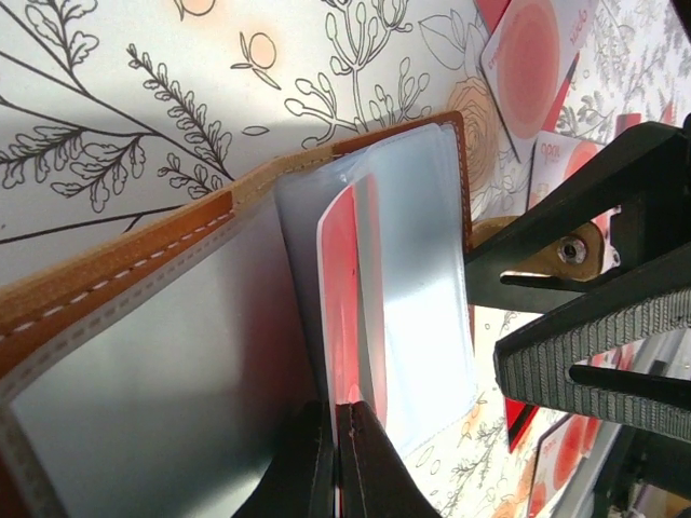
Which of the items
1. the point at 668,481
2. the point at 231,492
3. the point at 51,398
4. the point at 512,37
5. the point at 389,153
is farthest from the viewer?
the point at 668,481

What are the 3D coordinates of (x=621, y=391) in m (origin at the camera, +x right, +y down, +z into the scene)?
(0.063, 0.030, 0.109)

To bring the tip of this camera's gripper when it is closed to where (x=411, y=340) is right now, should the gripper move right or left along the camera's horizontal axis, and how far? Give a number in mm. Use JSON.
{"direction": "right", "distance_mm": 20}

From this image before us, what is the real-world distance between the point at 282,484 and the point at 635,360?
49.4 cm

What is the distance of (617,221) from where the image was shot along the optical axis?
0.160 meters

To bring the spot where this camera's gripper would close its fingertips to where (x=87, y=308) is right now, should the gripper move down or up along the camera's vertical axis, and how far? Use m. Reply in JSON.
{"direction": "up", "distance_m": 0.026}

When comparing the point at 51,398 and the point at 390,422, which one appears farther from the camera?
the point at 390,422

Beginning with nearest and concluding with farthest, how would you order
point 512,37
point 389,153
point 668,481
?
point 389,153, point 512,37, point 668,481

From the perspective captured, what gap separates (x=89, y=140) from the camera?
0.239 feet

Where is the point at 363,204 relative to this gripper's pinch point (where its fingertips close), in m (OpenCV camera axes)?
(0.006, -0.047, 0.015)

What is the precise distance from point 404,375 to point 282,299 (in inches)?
2.13

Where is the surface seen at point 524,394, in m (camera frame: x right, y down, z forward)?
(0.042, 0.032, 0.112)

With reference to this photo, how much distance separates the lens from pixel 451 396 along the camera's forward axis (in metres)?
0.151

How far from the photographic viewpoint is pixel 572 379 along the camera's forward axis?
10.9cm

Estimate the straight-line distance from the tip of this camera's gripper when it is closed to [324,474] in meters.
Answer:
0.026

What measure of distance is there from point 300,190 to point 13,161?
50mm

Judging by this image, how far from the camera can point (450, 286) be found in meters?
0.142

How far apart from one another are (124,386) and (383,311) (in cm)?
7.0

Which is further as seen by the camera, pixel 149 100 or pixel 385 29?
pixel 385 29

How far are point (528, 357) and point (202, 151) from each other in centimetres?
8.4

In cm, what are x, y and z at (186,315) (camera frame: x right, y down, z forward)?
(-2.8, 1.0, 8.1)

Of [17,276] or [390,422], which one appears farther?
[390,422]

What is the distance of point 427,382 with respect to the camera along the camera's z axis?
143 millimetres

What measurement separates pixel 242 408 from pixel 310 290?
0.028 metres

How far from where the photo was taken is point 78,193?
73 mm

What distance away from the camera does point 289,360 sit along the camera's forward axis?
0.332ft

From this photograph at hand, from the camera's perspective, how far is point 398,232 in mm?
124
